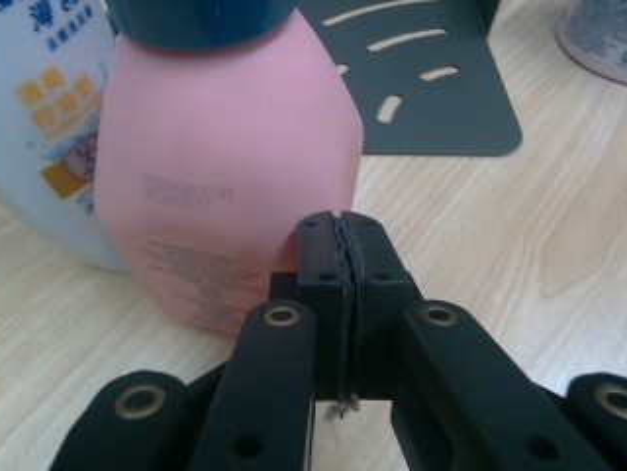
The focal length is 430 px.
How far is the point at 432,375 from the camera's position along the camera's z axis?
0.206 feet

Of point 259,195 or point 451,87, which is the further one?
point 451,87

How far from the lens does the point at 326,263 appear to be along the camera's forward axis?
3.35 inches

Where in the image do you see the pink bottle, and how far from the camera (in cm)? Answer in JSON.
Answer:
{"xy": [224, 177], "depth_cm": 9.5}

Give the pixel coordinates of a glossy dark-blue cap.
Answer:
[198, 14]

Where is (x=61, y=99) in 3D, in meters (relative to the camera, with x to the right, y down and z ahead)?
(-0.069, -0.038, 0.113)

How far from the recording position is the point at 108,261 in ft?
0.535

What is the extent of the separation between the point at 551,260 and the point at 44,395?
0.206m

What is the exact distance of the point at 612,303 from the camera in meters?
0.173

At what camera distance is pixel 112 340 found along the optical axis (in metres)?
0.159

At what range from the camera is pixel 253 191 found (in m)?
0.094

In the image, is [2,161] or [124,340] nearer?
[2,161]

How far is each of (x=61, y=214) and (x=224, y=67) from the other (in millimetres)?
85

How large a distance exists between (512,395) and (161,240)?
100 mm

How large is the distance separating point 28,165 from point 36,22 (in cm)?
3.8

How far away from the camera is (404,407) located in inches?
3.08

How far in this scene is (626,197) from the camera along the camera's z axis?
20.4cm

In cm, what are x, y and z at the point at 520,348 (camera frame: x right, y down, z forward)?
(7.7, 4.2, 16.1)

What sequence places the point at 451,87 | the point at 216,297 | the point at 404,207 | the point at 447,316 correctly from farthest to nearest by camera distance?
the point at 451,87
the point at 404,207
the point at 216,297
the point at 447,316
